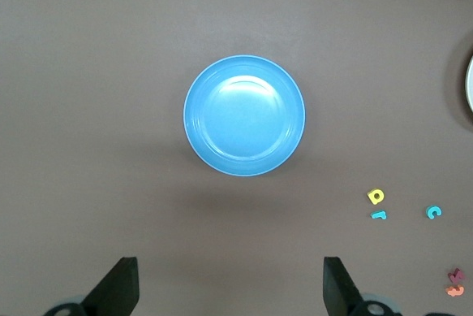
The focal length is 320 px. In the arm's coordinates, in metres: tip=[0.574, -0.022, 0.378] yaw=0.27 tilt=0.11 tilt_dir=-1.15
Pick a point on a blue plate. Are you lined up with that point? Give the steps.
Blue plate: at (244, 116)
Spot straight below the gripper: (241, 138)
Error right in the picture ≈ 0.006 m
Error up in the picture ≈ 0.037 m
Picture right, in the arm's axes = (cos(yaw), sin(yaw)) = (cos(0.27), sin(0.27)) = (0.964, 0.267)
Picture up, in the arm's axes = (-sin(yaw), cos(yaw)) = (-0.267, 0.964)
Move = error right × picture right + error up × picture up = 0.006 × (0.964, 0.267) + 0.037 × (-0.267, 0.964) = (-0.004, 0.037) m
New position = tip + move = (0.574, -0.022) + (-0.004, 0.037) = (0.570, 0.015) m
Length of the move = √((-0.004)² + 0.037²) = 0.037 m
Lined up (within 0.02 m)? 0.037 ≥ 0.02, so no
